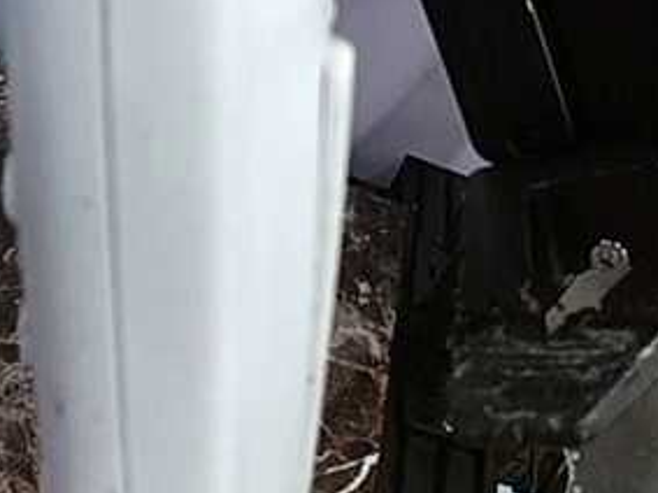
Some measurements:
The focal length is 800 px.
What's farther from the viewpoint: the point at (x=212, y=75) or the point at (x=405, y=375)?
the point at (x=405, y=375)
What's farther from the viewpoint: the point at (x=3, y=345) or the point at (x=22, y=215)?
the point at (x=3, y=345)
What's farther from the viewpoint: the point at (x=5, y=145) or the point at (x=642, y=45)?
the point at (x=5, y=145)
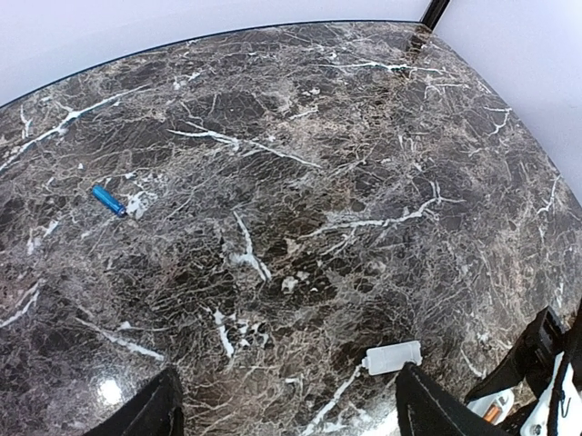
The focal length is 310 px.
What's farther from the viewpoint: the point at (x=90, y=22) or the point at (x=481, y=153)?
the point at (x=481, y=153)
What's farther from the viewpoint: the point at (x=255, y=32) or the point at (x=369, y=375)?
the point at (x=255, y=32)
What's farther from the viewpoint: the point at (x=57, y=121) or the point at (x=316, y=80)?
the point at (x=316, y=80)
